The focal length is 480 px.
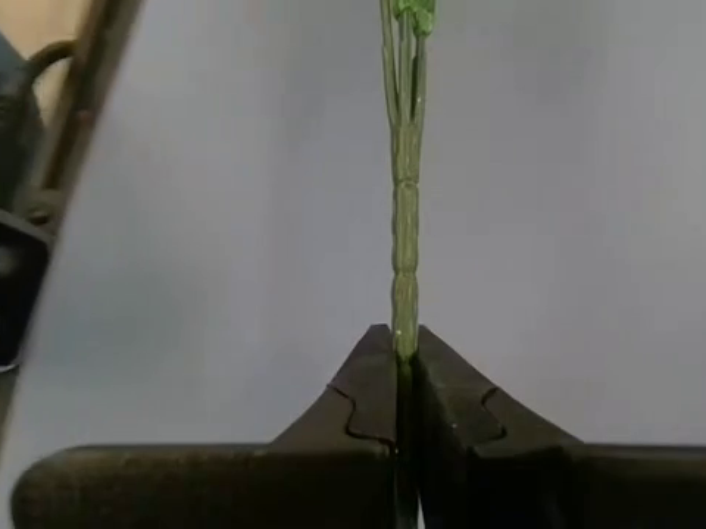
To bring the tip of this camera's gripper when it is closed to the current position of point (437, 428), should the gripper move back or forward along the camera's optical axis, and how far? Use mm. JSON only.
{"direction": "back", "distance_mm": 36}

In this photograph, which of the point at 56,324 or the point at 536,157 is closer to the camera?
the point at 56,324

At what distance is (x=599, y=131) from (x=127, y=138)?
0.164 meters

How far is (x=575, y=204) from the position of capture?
16.5 cm

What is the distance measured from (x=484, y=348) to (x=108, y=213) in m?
0.128

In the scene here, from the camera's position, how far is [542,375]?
6.03 inches

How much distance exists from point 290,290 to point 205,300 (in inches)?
1.05

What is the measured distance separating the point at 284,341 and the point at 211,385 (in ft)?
0.084

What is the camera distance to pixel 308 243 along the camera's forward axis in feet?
0.510

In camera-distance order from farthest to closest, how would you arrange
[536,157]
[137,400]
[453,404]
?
[536,157]
[137,400]
[453,404]

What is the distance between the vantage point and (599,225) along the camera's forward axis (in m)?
0.164

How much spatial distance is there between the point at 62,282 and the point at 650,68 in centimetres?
21.9

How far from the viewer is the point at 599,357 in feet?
0.511

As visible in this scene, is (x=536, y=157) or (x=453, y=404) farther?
(x=536, y=157)

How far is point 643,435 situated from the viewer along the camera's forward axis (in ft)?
0.499

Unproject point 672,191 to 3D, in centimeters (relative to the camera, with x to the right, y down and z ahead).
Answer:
(11.4, -2.6, 16.8)

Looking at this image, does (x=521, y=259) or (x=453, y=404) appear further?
(x=521, y=259)

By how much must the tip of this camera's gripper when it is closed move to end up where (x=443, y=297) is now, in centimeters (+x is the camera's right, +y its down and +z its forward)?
(1.8, -0.8, 4.6)

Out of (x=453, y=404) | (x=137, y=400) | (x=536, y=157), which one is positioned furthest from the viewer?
(x=536, y=157)

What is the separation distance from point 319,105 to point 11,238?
0.100 m

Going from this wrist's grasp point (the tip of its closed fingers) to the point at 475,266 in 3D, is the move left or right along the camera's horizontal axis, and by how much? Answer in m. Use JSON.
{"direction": "right", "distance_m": 0.030}

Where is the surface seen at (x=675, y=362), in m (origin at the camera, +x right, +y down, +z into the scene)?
(0.108, 0.033, 0.157)

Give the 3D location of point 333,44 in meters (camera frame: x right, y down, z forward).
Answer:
(-0.007, -0.078, 0.169)

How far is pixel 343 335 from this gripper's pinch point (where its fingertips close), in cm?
4.4

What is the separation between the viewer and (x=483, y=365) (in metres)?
0.152

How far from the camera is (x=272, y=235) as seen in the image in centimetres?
15.5

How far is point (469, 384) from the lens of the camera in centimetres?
7.5
